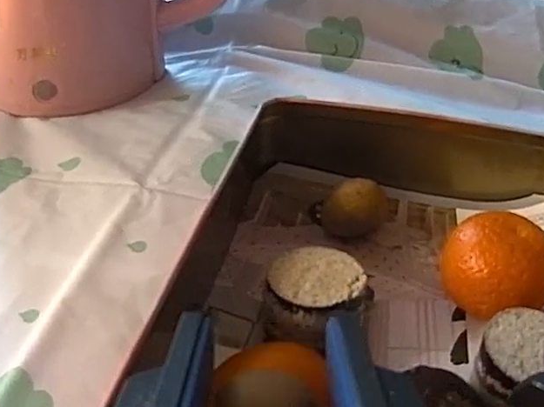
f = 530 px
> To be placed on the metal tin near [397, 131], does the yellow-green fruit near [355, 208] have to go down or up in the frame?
up
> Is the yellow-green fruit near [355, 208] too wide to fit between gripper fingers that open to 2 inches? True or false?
false
